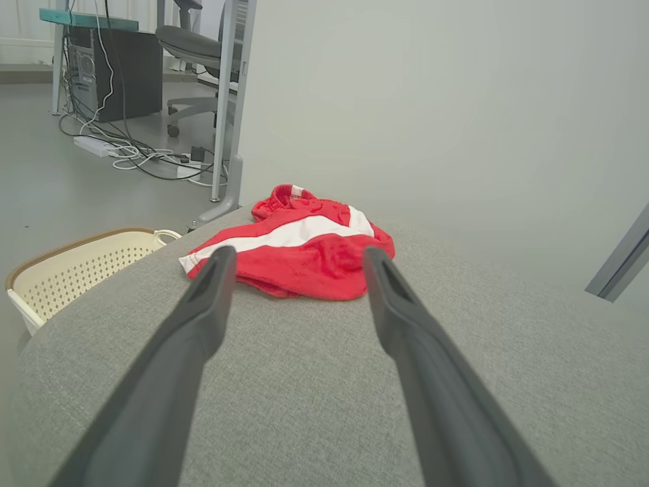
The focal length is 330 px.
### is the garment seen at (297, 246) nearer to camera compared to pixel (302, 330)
No.

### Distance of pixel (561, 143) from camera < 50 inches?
Yes.

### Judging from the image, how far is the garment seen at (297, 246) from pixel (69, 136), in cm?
~182.9 centimeters

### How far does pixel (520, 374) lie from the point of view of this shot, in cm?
Close to 30.2 centimeters.

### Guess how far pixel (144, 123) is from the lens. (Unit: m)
Looks like 1.913 meters.

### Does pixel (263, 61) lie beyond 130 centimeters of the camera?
No.

